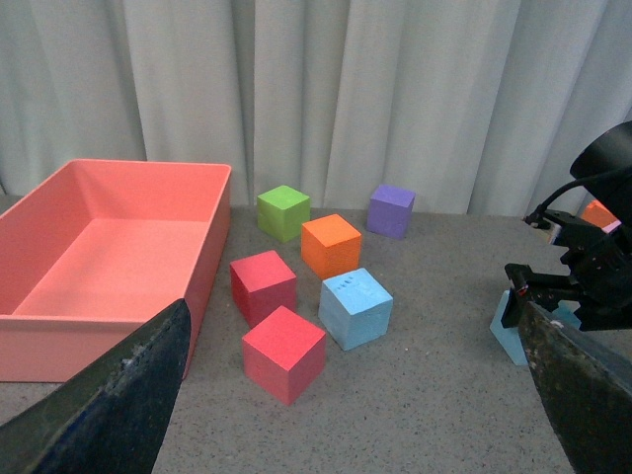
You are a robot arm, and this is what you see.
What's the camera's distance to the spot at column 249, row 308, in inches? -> 17.7 inches
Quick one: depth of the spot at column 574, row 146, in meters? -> 0.678 meters
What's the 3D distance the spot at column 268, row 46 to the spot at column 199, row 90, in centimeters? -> 12.8 centimeters
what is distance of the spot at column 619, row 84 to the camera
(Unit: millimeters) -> 617 millimeters
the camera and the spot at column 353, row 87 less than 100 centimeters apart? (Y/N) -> Y
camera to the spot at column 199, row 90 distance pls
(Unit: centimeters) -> 61.0 centimeters
